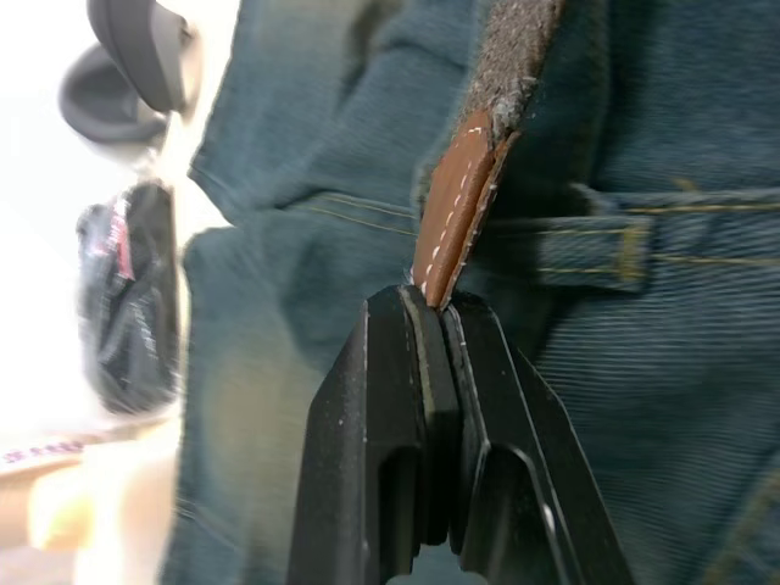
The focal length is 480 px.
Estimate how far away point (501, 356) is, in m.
0.067
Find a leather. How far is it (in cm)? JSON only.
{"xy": [467, 176], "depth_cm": 7.5}
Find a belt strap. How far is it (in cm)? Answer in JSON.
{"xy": [521, 27], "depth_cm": 8.2}
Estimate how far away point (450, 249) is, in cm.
7.6
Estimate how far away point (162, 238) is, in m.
0.382
